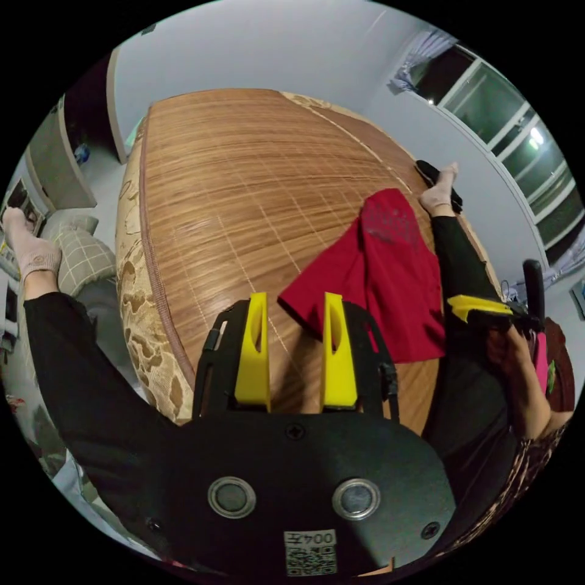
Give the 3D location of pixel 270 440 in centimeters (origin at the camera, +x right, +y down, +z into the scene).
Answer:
(-0.8, 4.5, 4.3)

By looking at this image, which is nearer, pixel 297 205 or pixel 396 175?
pixel 297 205

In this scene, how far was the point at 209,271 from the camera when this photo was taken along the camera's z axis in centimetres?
20.8

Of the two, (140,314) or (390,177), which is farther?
(390,177)

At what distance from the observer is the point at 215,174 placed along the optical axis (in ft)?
0.868

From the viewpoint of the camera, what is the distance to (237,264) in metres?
0.224

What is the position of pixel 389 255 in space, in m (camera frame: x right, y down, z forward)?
(0.197, -0.088, 0.322)

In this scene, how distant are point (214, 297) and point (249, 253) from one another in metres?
0.079

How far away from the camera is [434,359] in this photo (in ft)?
0.973

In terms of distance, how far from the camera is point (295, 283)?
237 millimetres

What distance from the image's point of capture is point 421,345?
283 mm

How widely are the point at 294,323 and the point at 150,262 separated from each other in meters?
0.216

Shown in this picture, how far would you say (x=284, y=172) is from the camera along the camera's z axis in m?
0.323

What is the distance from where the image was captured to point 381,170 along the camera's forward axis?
0.498m

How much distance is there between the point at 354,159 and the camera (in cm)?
45.6

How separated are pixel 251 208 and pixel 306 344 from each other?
23.2 cm

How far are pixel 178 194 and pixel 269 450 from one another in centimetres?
35.2

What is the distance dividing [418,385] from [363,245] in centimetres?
29.8

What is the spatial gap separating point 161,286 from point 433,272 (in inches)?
22.94

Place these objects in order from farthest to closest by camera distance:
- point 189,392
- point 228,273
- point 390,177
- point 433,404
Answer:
point 390,177
point 433,404
point 228,273
point 189,392

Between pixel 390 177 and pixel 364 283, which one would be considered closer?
pixel 364 283

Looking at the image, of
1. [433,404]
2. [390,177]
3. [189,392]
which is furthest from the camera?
[390,177]

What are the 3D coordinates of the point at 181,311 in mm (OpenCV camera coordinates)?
(-136, 16, 181)
